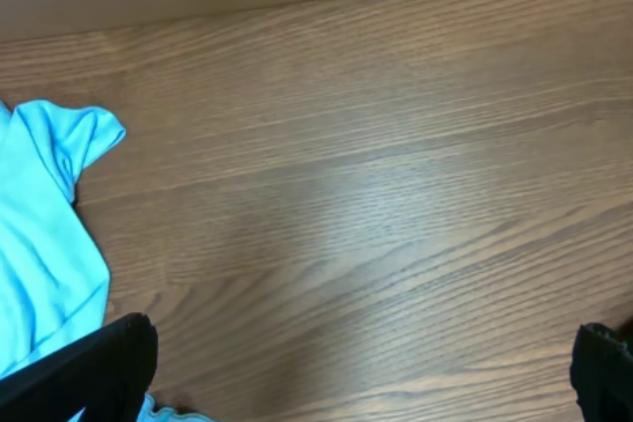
How far are the gripper fingertips from the T-shirt located at <0, 237>? Answer: about 39.5 centimetres
